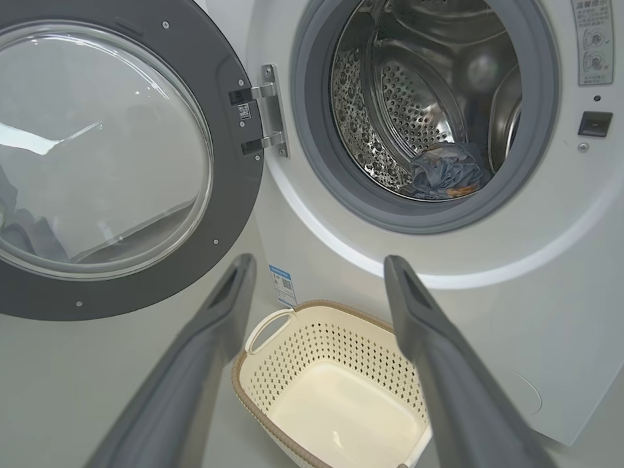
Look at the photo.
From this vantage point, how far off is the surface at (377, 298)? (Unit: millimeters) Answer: Approximately 567mm
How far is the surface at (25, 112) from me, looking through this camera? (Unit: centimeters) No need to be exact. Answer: Approximately 33cm
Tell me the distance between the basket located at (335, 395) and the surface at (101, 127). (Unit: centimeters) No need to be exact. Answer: Approximately 57cm
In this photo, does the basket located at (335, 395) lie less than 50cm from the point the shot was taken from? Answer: No
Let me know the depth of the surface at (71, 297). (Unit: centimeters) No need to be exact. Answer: Approximately 43cm
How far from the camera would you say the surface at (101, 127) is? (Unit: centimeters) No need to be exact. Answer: Approximately 37cm
